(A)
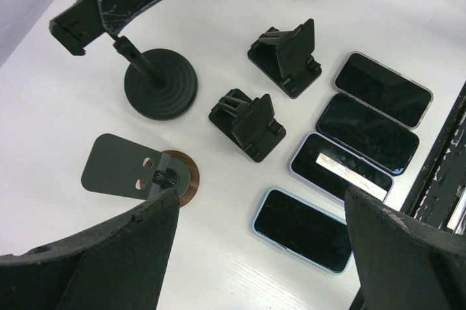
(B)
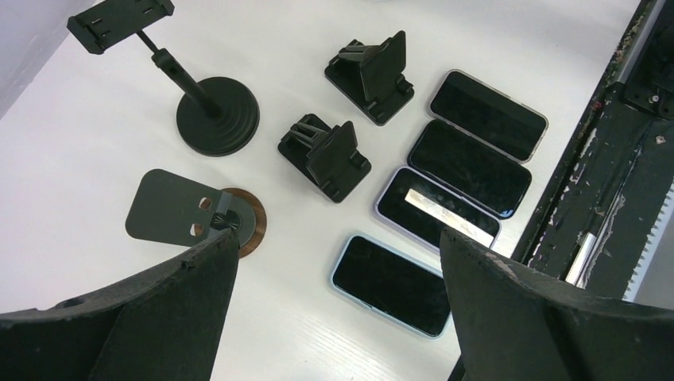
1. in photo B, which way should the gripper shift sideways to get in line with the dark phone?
right
